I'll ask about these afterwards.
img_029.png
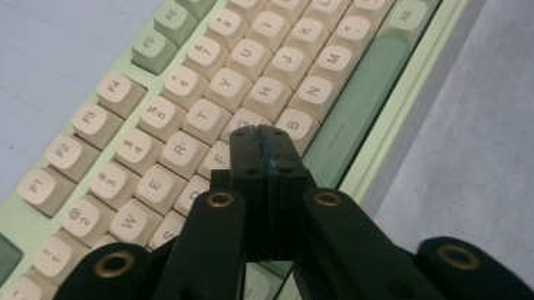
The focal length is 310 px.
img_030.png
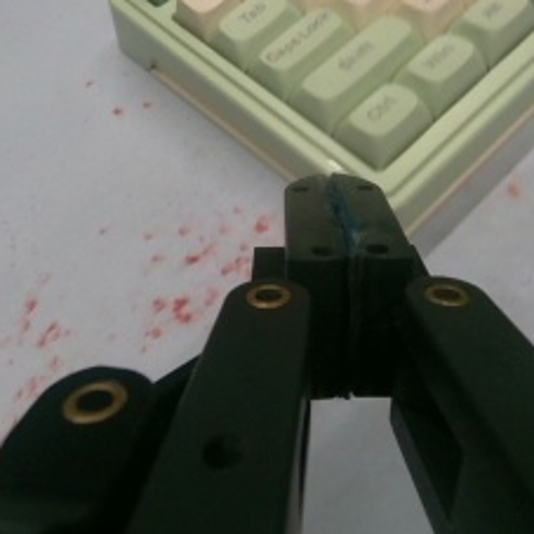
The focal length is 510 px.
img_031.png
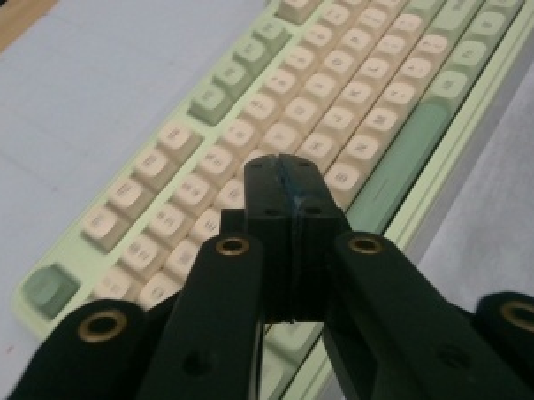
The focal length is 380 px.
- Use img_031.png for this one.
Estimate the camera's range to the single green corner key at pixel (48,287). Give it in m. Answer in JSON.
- {"result_m": 0.170}
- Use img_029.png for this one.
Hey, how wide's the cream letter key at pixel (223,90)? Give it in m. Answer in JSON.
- {"result_m": 0.018}
